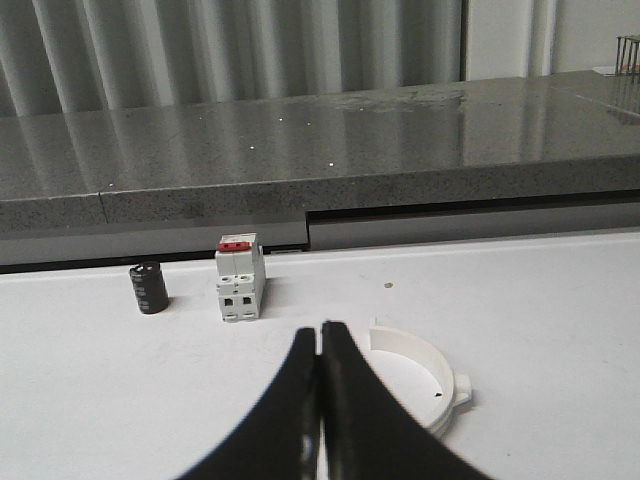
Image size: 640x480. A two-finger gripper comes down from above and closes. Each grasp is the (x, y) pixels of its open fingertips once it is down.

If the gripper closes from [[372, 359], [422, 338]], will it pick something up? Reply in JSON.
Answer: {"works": true}

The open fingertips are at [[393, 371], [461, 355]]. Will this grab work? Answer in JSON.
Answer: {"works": true}

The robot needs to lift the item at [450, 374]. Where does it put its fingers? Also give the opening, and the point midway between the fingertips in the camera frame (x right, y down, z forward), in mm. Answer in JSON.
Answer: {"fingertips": [[412, 369], [449, 360]], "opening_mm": 32, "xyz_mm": [91, 108, 391]}

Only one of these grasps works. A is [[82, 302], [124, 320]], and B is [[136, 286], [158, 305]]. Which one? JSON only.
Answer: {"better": "B", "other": "misses"}

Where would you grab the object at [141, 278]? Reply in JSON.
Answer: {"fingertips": [[130, 285], [172, 302]]}

